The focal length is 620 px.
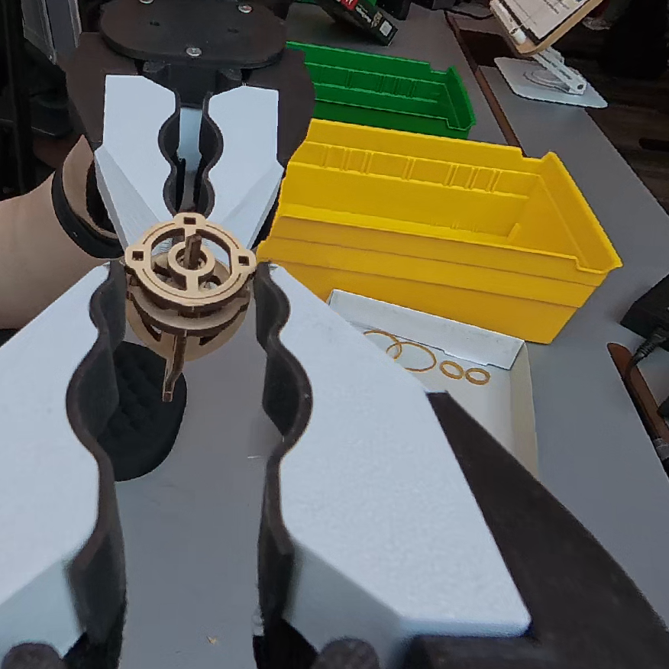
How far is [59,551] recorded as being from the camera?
0.215ft

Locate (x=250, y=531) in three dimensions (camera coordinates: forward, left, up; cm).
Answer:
(40.9, 6.0, -13.0)

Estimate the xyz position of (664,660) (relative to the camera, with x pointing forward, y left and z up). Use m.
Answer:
(0.069, -0.030, -0.032)

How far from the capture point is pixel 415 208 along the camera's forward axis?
0.736 meters

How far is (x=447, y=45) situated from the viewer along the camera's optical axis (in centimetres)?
138.3

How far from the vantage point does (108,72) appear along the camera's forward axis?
0.206 metres

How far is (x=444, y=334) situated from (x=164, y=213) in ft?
1.423

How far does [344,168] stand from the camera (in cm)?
70.4

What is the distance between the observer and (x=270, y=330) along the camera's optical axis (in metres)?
0.121

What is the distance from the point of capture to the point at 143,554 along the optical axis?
0.375m

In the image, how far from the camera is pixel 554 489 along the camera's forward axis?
19.73 inches

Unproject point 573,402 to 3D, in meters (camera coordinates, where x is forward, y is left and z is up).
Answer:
(0.579, -0.189, -0.056)

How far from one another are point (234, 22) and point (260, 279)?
0.161m

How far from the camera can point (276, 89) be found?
0.224 meters
